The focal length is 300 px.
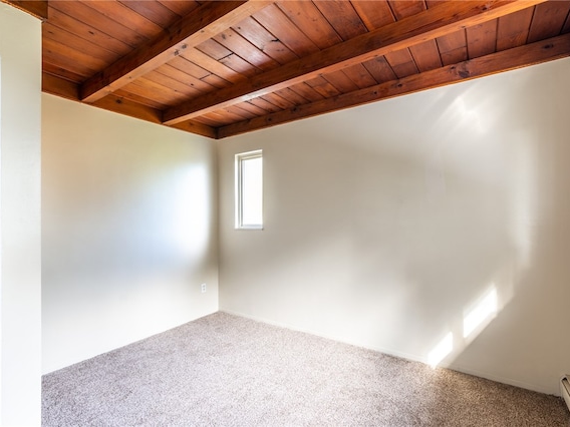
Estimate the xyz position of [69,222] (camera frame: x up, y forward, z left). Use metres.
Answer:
(-0.07, 2.55, 1.84)

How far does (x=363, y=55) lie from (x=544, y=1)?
0.92 metres

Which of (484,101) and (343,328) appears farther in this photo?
(343,328)

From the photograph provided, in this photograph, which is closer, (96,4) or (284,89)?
(96,4)

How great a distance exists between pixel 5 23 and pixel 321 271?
110 inches

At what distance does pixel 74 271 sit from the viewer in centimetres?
258

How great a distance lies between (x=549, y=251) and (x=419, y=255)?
2.70 ft

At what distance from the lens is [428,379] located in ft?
7.32

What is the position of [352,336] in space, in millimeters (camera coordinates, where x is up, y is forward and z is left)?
(-1186, 2859, -655)

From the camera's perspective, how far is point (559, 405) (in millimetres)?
1907

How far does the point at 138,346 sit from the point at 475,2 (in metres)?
3.64

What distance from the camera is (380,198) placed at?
8.78ft

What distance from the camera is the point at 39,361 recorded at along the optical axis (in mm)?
1585

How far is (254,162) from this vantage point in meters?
3.73

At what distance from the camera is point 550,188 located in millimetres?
1997

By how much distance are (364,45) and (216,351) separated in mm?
2751

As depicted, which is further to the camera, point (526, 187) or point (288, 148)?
point (288, 148)

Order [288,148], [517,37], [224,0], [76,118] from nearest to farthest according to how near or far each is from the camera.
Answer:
[224,0]
[517,37]
[76,118]
[288,148]

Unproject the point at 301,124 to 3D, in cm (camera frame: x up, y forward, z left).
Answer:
(95, 318, -18)

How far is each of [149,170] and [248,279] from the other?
166cm

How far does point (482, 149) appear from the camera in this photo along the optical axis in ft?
7.33

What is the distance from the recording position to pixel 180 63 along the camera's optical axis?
7.40 ft

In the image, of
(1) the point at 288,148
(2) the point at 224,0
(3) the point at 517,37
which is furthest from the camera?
(1) the point at 288,148
